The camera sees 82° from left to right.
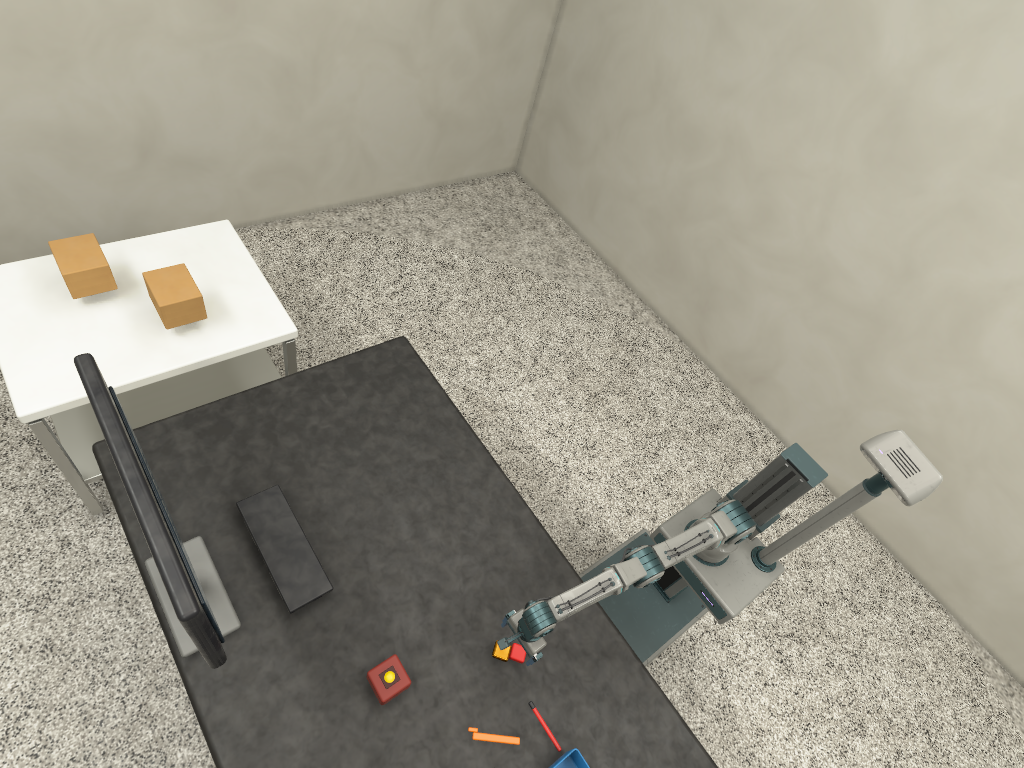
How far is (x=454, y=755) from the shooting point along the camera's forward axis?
154.8cm

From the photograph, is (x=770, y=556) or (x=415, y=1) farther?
(x=415, y=1)

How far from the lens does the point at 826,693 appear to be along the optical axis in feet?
8.885

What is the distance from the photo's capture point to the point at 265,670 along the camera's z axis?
1561 mm

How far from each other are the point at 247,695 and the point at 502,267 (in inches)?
116.42

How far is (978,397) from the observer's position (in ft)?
8.781

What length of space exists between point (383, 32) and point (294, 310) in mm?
1581

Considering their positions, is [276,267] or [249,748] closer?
[249,748]

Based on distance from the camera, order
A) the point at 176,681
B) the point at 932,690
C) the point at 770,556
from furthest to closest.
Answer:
the point at 932,690 → the point at 176,681 → the point at 770,556

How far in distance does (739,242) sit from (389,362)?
7.151 feet

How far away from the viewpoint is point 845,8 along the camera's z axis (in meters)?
2.558

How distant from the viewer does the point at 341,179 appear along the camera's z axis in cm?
376.5

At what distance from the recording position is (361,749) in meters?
1.507

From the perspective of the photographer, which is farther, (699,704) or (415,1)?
(415,1)

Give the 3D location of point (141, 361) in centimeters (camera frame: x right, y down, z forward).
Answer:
(-128.0, -7.8, 205.2)

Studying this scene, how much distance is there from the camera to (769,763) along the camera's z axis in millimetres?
2467

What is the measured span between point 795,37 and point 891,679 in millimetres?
3054

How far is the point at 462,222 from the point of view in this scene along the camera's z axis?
13.559 feet

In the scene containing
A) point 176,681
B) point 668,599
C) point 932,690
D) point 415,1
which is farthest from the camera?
point 415,1

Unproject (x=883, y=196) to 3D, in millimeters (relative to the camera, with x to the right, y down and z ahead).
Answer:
(1687, -851, 2696)

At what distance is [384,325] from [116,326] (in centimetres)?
146.1

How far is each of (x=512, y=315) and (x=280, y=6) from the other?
1962 millimetres

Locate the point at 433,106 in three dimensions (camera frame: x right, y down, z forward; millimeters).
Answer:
(-498, -1759, 3764)
